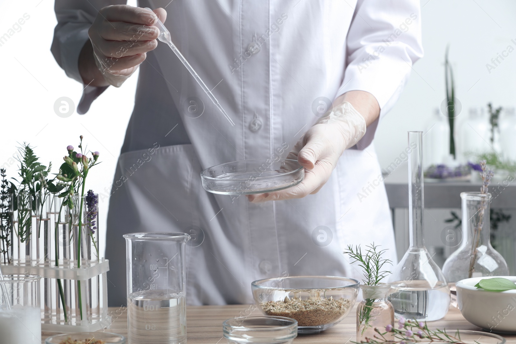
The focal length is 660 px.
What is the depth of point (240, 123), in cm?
84.4
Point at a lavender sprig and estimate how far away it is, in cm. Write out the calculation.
Pixel: (481, 211)
Endpoints: (471, 277), (486, 162)
Span in pixels = √((486 − 471)² + (277 − 162)²) = 116 px
Actual span ≈ 12.9 cm
Distance from the camera = focal length × actual span / span in pixels = 660 × 12.9 / 116 = 73.4 cm
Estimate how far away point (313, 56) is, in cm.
85.6
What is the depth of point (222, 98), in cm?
85.5
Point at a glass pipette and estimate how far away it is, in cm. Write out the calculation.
Pixel: (182, 59)
Endpoints: (146, 7), (233, 126)
Span in pixels = √((233 − 146)² + (126 − 7)²) = 147 px
Actual span ≈ 16.4 cm
Distance from the camera = focal length × actual span / span in pixels = 660 × 16.4 / 147 = 73.6 cm
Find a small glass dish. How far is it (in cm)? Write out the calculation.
Pixel: (307, 299)
Endpoints: (253, 296), (354, 301)
Span in pixels = √((354 − 253)² + (301 − 296)²) = 101 px
Actual span ≈ 10.1 cm
Distance from the camera = focal length × actual span / span in pixels = 660 × 10.1 / 101 = 66.0 cm
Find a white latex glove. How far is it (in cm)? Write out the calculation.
Pixel: (320, 151)
Endpoints: (260, 201), (356, 111)
Span in pixels = √((356 − 260)² + (201 − 111)²) = 132 px
Actual span ≈ 15.7 cm
Distance from the camera = focal length × actual span / span in pixels = 660 × 15.7 / 132 = 78.5 cm
